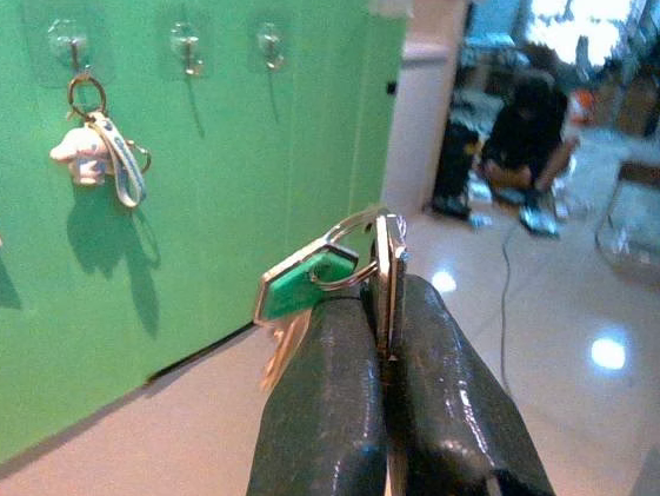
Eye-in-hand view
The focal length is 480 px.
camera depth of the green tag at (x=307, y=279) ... 94 millimeters.
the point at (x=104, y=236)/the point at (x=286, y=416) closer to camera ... The point at (x=286, y=416).
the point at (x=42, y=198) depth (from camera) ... 291 millimeters.
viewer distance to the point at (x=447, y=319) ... 77 millimeters.
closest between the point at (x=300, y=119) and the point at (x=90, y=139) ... The point at (x=90, y=139).
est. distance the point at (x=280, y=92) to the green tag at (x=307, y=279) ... 365 millimeters.
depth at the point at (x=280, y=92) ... 427 millimeters.
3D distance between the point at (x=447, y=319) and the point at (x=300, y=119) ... 408 millimeters.
